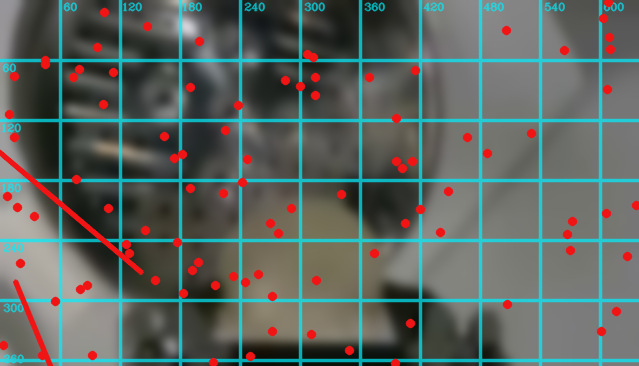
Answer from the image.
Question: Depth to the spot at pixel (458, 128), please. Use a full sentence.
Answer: The camera sees the spot at pixel (458, 128) at a depth of 66.5 centimetres.

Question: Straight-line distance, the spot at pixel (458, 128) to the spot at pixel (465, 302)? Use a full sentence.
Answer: The vector from the spot at pixel (458, 128) to the spot at pixel (465, 302) has a length of 21.4 centimetres.

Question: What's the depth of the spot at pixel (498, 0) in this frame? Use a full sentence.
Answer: The spot at pixel (498, 0) has a depth from the camera of 68.7 centimetres.

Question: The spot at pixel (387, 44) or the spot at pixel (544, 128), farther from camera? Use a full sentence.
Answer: In this photo, of the spot at pixel (387, 44) and the spot at pixel (544, 128), the more distant one is the spot at pixel (544, 128).

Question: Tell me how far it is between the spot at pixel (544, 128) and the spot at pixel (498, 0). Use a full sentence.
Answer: Measured point to point, the spot at pixel (544, 128) and the spot at pixel (498, 0) are 18.6 centimetres apart.

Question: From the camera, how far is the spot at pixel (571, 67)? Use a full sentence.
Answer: From the lens, the spot at pixel (571, 67) is about 75.0 centimetres away.

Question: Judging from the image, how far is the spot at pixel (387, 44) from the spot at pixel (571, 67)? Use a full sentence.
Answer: The distance from the spot at pixel (387, 44) to the spot at pixel (571, 67) is 45.8 centimetres.

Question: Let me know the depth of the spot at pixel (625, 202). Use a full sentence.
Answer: From the look of it, the spot at pixel (625, 202) is 63.9 centimetres from the camera.

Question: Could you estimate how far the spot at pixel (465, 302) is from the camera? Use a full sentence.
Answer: Looking through the camera, the spot at pixel (465, 302) is about 62.5 centimetres away.

